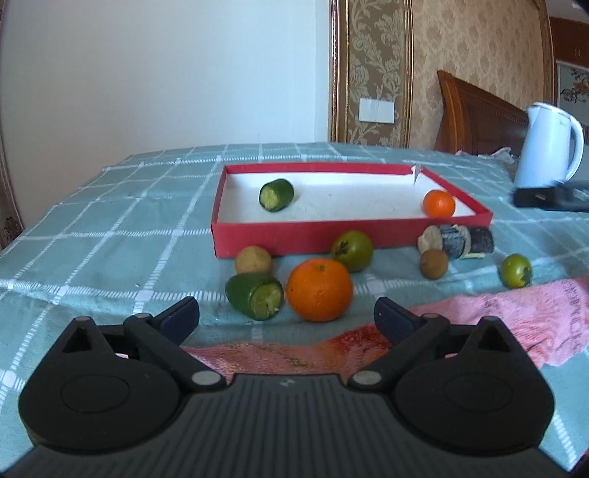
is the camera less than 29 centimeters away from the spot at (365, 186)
No.

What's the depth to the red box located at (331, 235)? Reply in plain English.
Relative to the camera, the red box located at (331, 235) sits at a depth of 22.6 centimeters.

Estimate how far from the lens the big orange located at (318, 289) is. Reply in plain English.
The big orange located at (318, 289) is at a depth of 16.1 centimeters.

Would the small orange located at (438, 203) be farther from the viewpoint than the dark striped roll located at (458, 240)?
Yes.

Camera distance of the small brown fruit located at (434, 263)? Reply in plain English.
Measured from the camera, the small brown fruit located at (434, 263) is 20.0 centimeters away.

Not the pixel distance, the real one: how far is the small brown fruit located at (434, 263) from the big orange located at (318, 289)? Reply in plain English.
The Euclidean distance from the small brown fruit located at (434, 263) to the big orange located at (318, 289) measures 10.9 centimeters.

